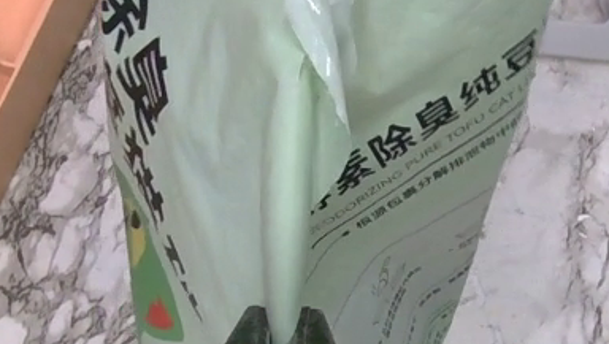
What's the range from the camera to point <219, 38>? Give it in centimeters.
Its depth is about 15.0 centimeters.
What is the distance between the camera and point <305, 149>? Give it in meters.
It's 0.136 meters away.
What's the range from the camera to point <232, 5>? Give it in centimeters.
The depth is 14.5 centimeters.
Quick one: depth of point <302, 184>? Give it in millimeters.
135 millimeters.
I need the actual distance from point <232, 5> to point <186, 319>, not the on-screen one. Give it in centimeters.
Somewhere around 8.2 centimeters.
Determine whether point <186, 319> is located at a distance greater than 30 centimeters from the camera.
No
